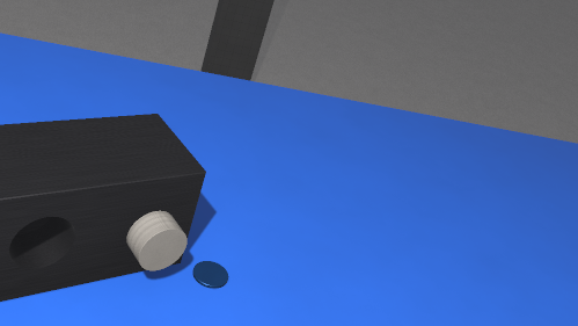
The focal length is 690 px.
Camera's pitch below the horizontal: 30°
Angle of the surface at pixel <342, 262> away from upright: 90°
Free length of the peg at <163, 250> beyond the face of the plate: 1.5 centimeters
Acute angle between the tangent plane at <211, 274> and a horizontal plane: 0°
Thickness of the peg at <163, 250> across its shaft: 2.7 centimeters
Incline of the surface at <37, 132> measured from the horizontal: 0°
